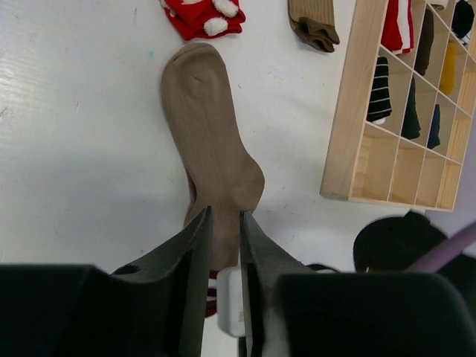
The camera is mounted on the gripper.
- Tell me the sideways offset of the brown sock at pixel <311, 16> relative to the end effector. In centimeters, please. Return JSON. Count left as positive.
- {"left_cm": -10}
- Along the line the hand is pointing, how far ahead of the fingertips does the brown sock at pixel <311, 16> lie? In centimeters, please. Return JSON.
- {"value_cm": 31}
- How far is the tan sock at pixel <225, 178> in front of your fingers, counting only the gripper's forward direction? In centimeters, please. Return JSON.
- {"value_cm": 13}
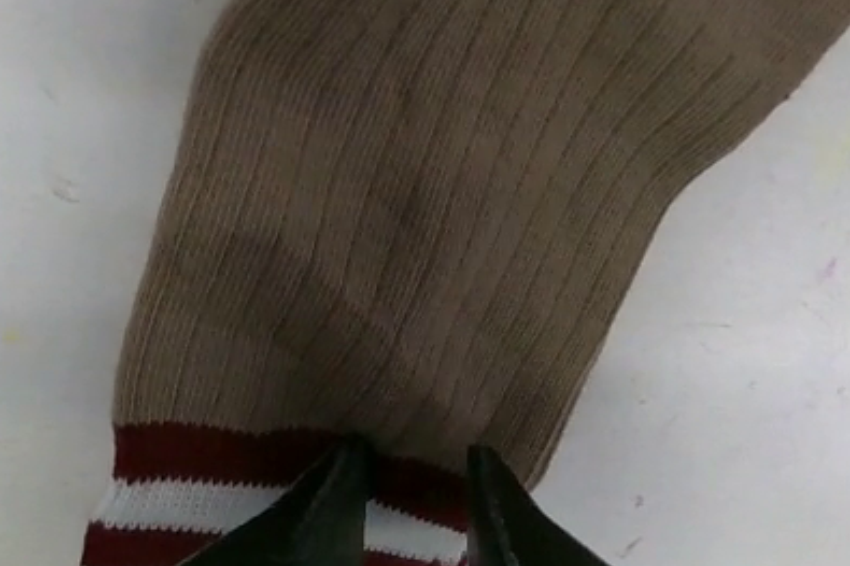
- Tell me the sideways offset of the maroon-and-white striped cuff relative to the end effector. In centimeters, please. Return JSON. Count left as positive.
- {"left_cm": 3}
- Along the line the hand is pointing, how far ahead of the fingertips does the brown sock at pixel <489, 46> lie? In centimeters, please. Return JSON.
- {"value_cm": 3}
